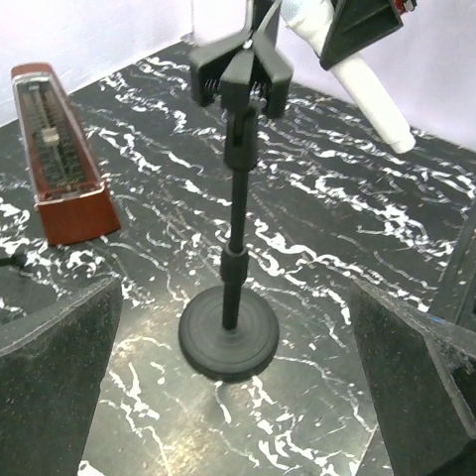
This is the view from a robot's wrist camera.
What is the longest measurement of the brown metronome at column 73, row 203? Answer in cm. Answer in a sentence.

It's about 21.0 cm long.

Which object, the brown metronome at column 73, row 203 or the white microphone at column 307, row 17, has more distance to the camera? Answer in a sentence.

I'd go with the brown metronome.

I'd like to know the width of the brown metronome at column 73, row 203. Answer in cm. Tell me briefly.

Best guess: 6.9 cm.

